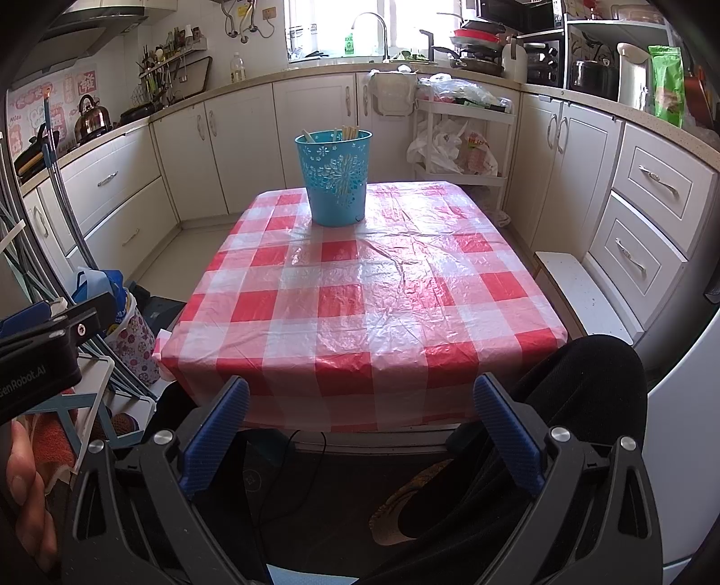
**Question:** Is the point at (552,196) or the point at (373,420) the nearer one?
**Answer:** The point at (373,420)

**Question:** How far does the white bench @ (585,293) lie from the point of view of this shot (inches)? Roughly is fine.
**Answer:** ~23 inches

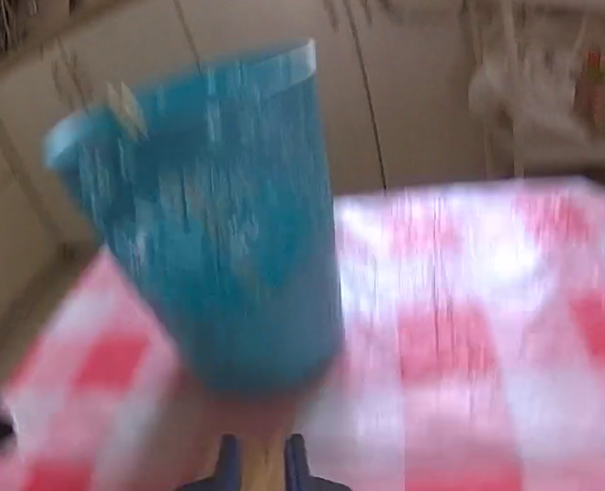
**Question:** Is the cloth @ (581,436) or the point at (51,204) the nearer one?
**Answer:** The cloth @ (581,436)

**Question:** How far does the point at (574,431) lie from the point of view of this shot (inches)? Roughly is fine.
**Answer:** ~6 inches

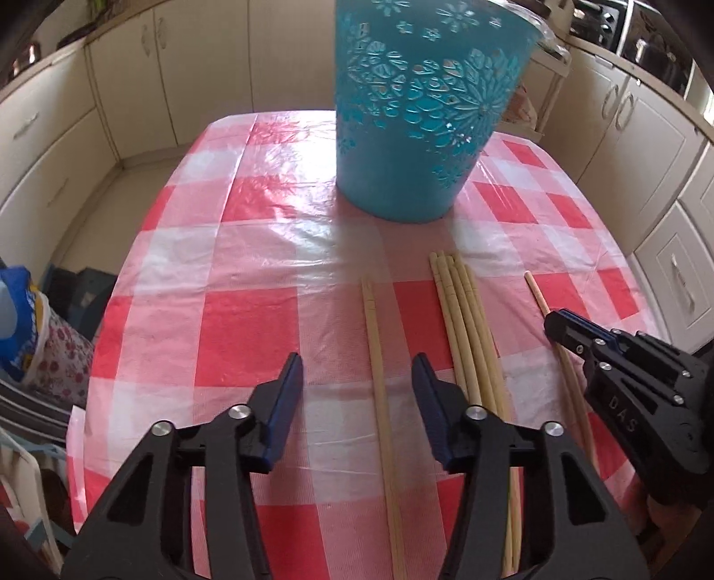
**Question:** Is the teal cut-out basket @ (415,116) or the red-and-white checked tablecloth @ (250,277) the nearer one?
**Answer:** The teal cut-out basket

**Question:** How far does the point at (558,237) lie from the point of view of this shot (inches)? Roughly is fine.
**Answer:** ~8 inches

